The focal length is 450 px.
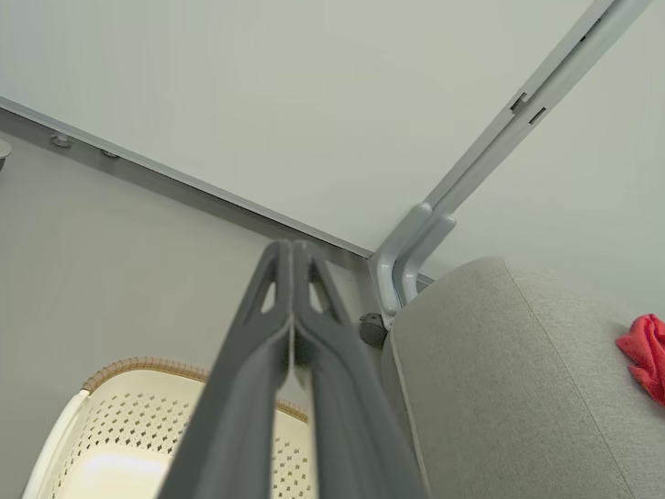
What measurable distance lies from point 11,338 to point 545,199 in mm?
962

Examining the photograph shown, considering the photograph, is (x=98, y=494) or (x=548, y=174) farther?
(x=548, y=174)

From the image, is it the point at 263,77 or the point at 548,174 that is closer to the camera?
the point at 263,77

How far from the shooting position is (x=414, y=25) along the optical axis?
701 mm

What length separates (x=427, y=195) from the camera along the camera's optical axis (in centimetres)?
91.7

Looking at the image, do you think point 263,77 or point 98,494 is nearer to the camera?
point 98,494

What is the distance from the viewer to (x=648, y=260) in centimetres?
111.8

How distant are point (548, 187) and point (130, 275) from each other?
0.805 meters

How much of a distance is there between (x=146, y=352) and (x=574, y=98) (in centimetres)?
82.4

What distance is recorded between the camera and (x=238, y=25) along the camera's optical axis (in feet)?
2.162

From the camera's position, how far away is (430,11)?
0.690m

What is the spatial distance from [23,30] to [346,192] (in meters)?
0.606

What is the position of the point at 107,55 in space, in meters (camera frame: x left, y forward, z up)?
(0.350, 0.655, 0.305)

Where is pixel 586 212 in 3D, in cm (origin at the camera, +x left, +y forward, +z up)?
(-52.7, 99.6, 7.9)

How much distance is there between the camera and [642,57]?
2.585ft

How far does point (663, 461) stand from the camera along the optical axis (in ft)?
1.524

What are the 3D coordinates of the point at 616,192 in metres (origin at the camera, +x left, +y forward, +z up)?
(-0.574, 0.970, 0.118)

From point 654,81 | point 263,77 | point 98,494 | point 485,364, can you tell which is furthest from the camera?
point 654,81

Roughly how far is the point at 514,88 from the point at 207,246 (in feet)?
2.000

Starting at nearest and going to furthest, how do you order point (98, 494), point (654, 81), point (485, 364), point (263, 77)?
point (98, 494) < point (485, 364) < point (263, 77) < point (654, 81)

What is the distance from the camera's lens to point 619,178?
0.949m

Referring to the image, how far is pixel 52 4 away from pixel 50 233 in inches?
13.52

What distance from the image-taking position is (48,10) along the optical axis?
60.1 cm
